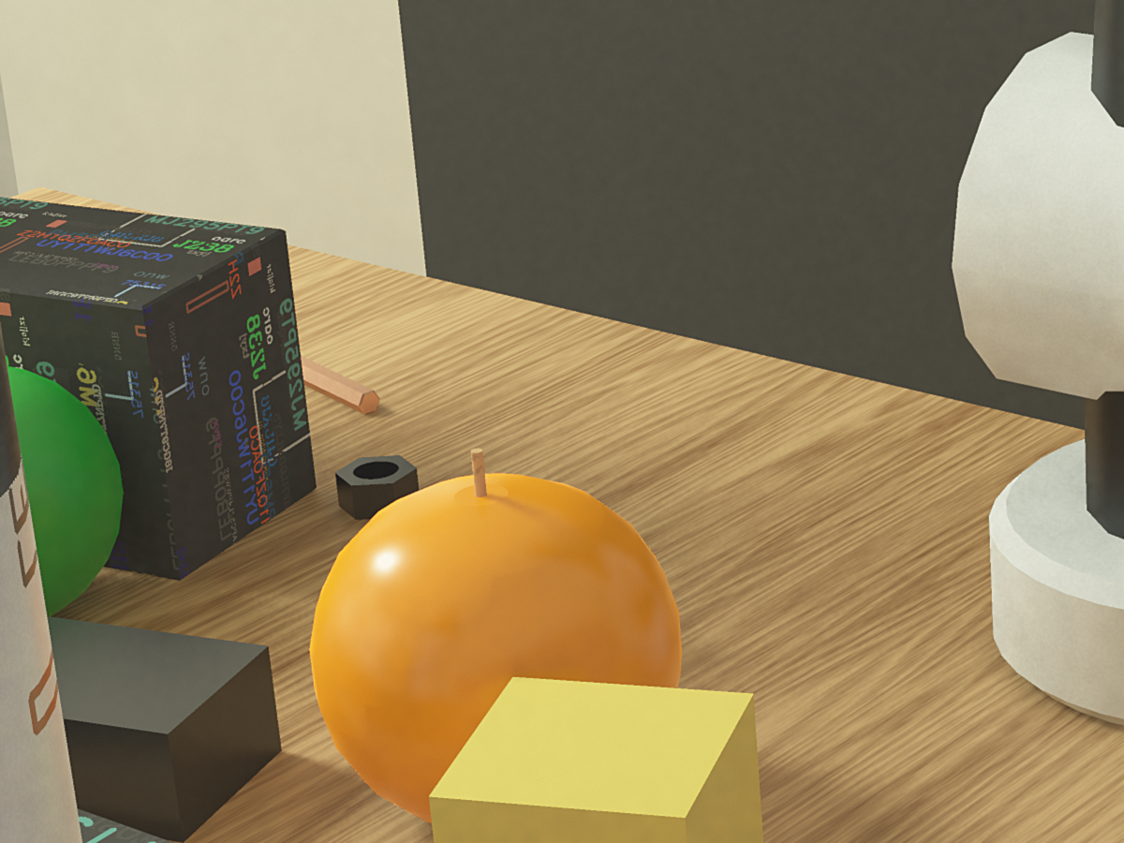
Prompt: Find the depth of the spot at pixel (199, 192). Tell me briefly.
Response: Its depth is about 3.217 m.

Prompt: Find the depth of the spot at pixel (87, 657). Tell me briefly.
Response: Its depth is about 0.733 m.

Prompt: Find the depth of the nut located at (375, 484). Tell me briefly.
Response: Its depth is about 0.857 m.

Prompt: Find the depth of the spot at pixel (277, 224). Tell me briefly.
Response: Its depth is about 3.216 m.

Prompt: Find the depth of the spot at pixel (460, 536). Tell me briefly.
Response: Its depth is about 0.668 m.

